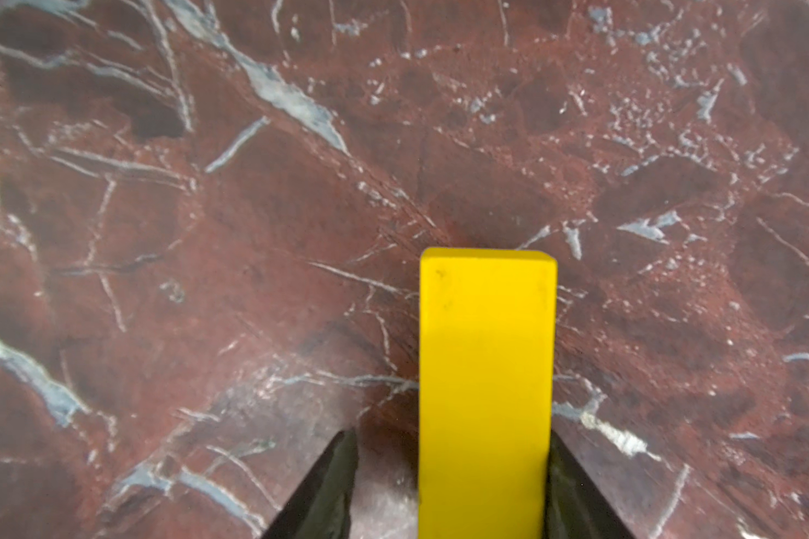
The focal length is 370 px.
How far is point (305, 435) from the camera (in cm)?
10.5
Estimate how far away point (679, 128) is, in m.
0.102
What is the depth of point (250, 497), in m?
0.105
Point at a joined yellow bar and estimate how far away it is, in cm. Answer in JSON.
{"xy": [486, 291], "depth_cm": 7.9}
